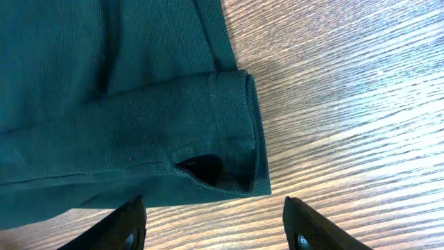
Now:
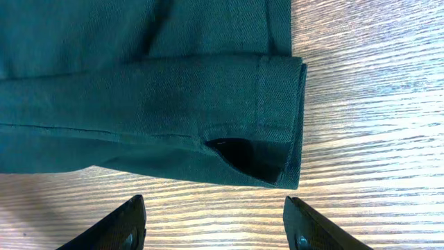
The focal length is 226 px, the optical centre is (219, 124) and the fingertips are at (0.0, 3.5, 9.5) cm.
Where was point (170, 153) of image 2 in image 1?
[145, 182]
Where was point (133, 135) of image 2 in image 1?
[106, 172]
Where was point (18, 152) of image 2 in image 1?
out of view
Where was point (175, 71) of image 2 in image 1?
[133, 102]
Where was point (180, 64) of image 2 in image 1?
[137, 95]
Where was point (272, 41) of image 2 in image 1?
[217, 60]
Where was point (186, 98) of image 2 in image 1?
[149, 127]
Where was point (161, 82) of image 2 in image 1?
[122, 115]
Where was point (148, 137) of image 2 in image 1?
[120, 170]
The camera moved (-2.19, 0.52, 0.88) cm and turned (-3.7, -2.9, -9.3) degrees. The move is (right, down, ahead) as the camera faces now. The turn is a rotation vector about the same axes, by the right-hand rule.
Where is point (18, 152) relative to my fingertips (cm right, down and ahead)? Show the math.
Match in image 1: out of view, so can't triangulate
Depth by eye ≈ 19.7 cm
Right of the camera ≈ -17.8 cm
Down from the camera ≈ 2.5 cm
Offset = (right, down, depth) − fingertips = (-17.8, 2.5, 19.7) − (0.0, 3.5, 9.5) = (-17.8, -1.0, 10.2) cm
If I closed now, would that point be between the fingertips? no
